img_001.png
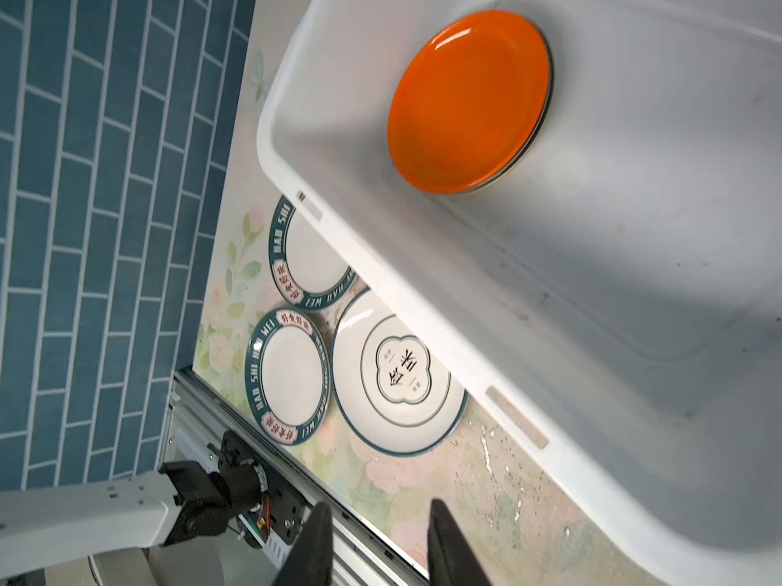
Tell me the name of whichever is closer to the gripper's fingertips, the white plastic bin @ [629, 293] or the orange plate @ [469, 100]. The white plastic bin.
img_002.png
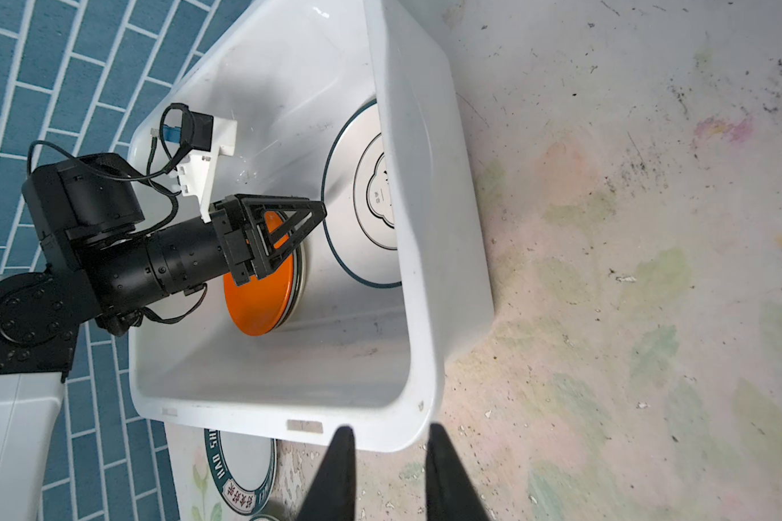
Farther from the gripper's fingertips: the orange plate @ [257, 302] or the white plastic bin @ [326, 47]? The orange plate.
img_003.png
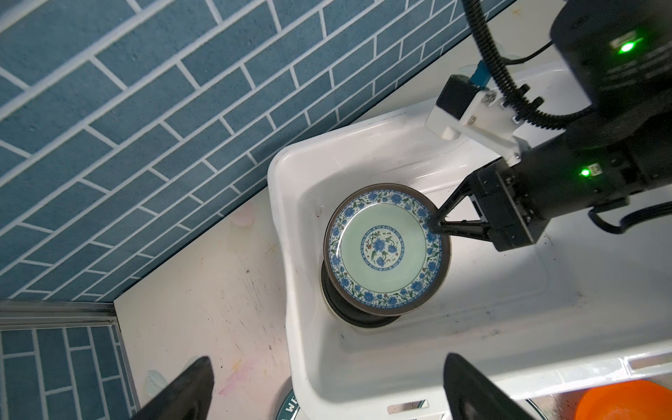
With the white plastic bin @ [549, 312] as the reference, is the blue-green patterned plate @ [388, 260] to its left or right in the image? Left.
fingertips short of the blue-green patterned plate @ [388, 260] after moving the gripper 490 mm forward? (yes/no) No.
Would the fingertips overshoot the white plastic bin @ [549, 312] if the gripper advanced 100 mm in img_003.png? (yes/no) No.
